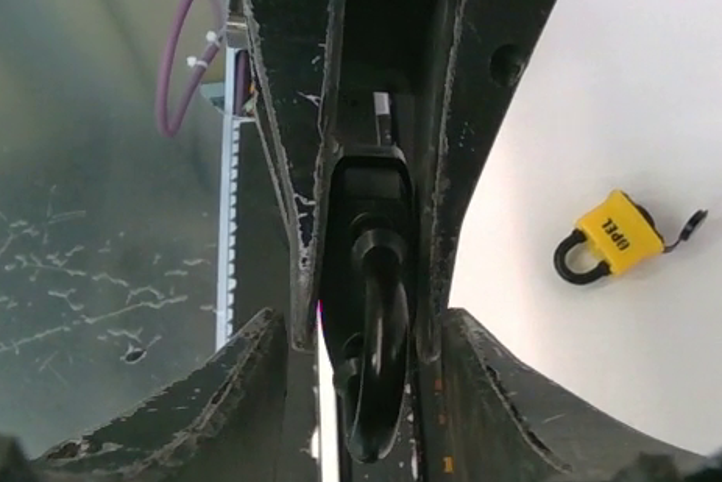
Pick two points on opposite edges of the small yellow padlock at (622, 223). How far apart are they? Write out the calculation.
True size ≈ 4.7 cm
Edges: (609, 195), (640, 261)
Size in the image = √((640 - 609)² + (261 - 195)²) = 73 px
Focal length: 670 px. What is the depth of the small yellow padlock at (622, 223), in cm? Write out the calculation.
Depth = focal length · true size / size in the image = 670 · 4.7 / 73 = 43.1 cm
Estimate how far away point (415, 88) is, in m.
0.175
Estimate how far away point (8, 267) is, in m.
0.495
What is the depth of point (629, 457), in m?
0.068
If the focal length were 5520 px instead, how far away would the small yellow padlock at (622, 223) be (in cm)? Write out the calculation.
Depth = focal length · true size / size in the image = 5520 · 4.7 / 73 = 355.4 cm
